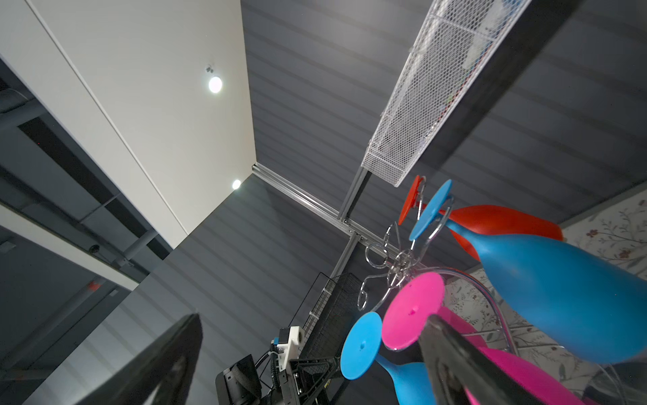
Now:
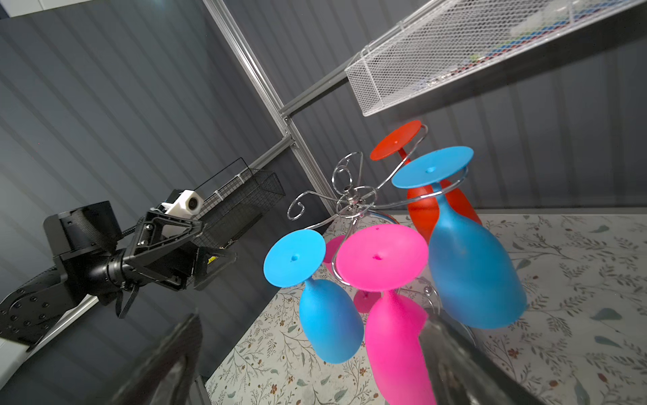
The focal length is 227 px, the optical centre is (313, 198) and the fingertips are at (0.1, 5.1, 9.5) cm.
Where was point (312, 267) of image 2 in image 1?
[375, 349]
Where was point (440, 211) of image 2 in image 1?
[470, 241]
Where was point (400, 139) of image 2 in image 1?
[411, 196]
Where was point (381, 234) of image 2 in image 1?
[414, 289]
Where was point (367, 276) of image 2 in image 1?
[403, 333]
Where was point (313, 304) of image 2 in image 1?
[406, 394]
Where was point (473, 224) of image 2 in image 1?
[511, 237]
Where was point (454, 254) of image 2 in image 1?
[510, 276]
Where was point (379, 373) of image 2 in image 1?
out of view
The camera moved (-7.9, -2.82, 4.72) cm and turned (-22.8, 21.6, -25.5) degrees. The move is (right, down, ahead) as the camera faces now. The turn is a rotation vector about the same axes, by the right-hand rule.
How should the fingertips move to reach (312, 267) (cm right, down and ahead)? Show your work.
Match in image 1: (375, 349)
Lens distortion: small, but non-square pixels can throw off triangulation
Depth ≈ 23.4 cm
Right of the camera ≈ -0.1 cm
Down from the camera ≈ 6.6 cm
From the fingertips = (right, down, depth) - fingertips = (-0.1, 6.6, 23.4) - (0.1, 5.1, 9.5) = (-0.2, 1.5, 13.9) cm
Would closing now pinch that exact spot? no
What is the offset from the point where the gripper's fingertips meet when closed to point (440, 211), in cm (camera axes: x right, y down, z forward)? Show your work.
Match in image 1: (470, 241)
Lens distortion: small
Without the rotation = (470, 241) rotated by (22.8, -21.6, 25.5) degrees = (355, 187)
Shift in x = 355 - 440 = -85 px
Pixels from centre = 355 - 313 = 42 px
Depth = (focal length · move right - pixels from centre · move ahead) / shift = (227 · (-7.9) - 42 · 4.72) / (-85) = (-1793.3 - 198.24) / (-85) = -1991.54 / (-85) = 23.4 cm
Right of the camera ≈ 13.2 cm
Down from the camera ≈ 1.2 cm
From the fingertips = (right, down, depth) - fingertips = (13.2, 1.2, 23.4) - (0.1, 5.1, 9.5) = (13.1, -3.9, 13.9) cm
Would closing now pinch that exact spot? no
